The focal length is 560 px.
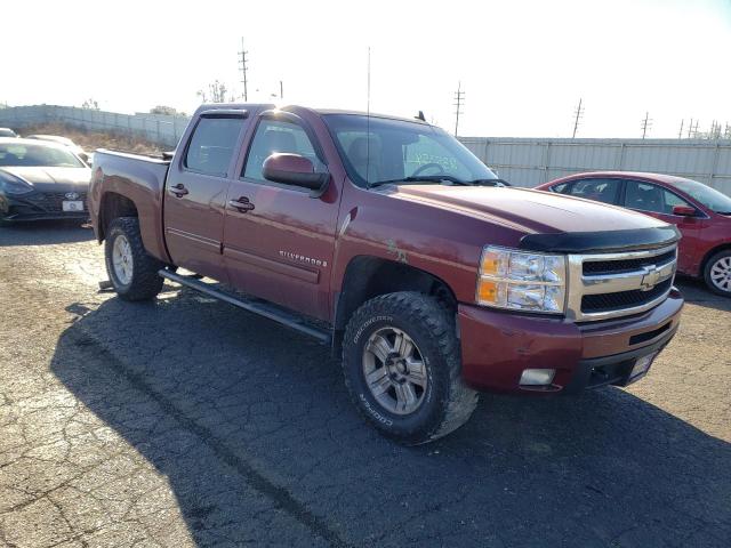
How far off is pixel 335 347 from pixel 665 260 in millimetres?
2099

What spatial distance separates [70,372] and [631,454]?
3.77 metres

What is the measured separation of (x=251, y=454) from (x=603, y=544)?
1802 mm

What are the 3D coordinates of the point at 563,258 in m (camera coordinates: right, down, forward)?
(0.97, -0.08, 2.76)

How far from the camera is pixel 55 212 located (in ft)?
30.6

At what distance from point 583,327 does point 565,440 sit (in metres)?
0.99

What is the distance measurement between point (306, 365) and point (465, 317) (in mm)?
1871

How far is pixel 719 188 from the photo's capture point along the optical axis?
17.3m

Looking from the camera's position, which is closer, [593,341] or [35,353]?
[593,341]

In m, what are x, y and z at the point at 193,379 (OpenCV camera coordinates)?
(-1.23, 0.76, 4.05)

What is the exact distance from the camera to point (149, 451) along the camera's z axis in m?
3.09

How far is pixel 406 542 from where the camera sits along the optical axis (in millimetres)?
2475

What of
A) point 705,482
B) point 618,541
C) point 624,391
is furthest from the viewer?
point 624,391

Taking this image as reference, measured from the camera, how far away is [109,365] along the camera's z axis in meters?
4.21

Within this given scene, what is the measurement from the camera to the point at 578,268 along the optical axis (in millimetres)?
2781

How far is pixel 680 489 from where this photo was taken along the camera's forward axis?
2988mm

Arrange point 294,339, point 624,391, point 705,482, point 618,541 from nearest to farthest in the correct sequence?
point 618,541 → point 705,482 → point 624,391 → point 294,339

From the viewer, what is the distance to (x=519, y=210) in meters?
3.12

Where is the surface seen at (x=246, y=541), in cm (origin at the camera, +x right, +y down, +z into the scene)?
(-52, 116, 244)

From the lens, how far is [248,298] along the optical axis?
4.62m

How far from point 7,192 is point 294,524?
8.86 meters

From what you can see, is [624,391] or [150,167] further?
[150,167]

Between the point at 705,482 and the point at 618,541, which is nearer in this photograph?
the point at 618,541
